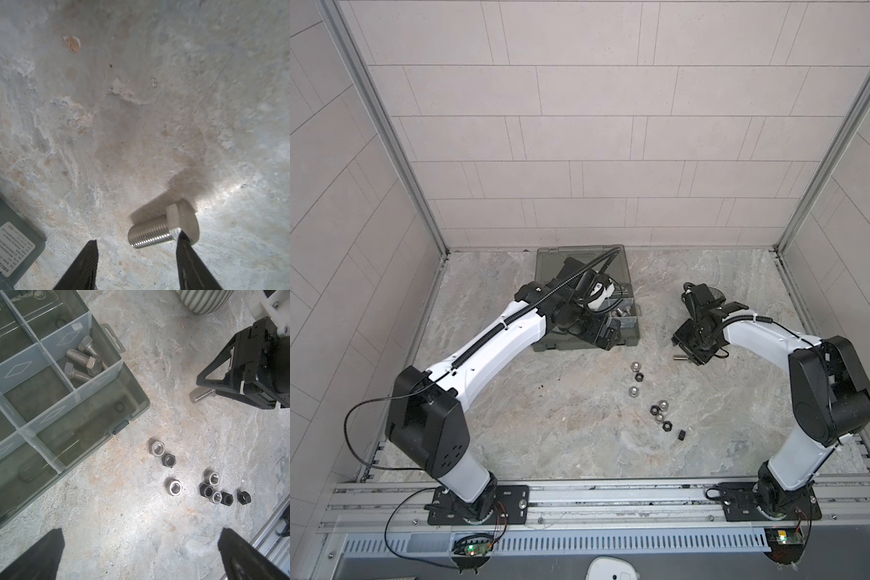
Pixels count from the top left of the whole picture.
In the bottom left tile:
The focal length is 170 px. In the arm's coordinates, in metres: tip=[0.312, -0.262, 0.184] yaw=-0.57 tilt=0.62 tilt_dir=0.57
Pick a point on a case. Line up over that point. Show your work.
Case: at (135, 400)
Spot straight below the gripper: (108, 485)
Error right in the image ≈ 0.041 m
Error up in the image ≈ 0.125 m
Image right, in the arm's axes = (cos(yaw), sin(yaw)) = (cos(-0.57), sin(-0.57)) = (0.842, -0.540)
Image up, in the arm's axes = (-sin(yaw), cos(yaw)) = (0.540, 0.842)
Move = error right × image right + error up × image up = 0.041 × (0.842, -0.540) + 0.125 × (0.540, 0.842) = (0.102, 0.083) m
Target = tip + move = (0.312, -0.262) + (0.102, 0.083) = (0.414, -0.179) m
Distance to move = √(0.102² + 0.083²) = 0.132 m
Lined up before the move (within 0.02 m)? 0.132 ≥ 0.02, so no
